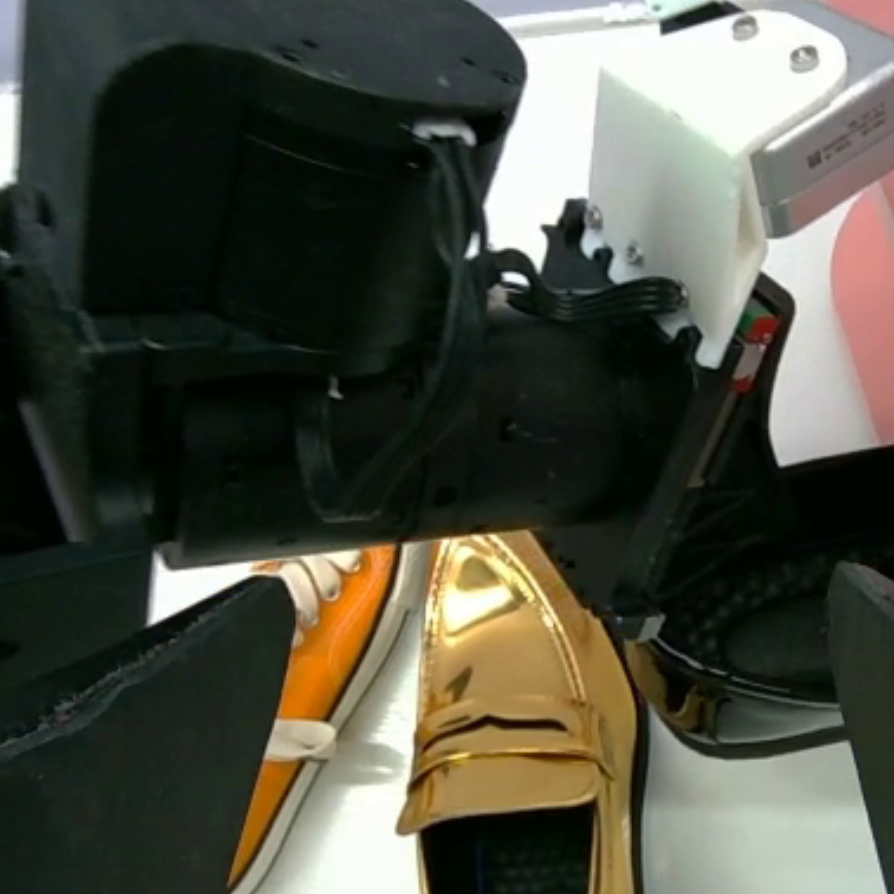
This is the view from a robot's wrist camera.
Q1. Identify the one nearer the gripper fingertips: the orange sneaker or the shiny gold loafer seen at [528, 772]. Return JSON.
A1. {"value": "shiny gold loafer"}

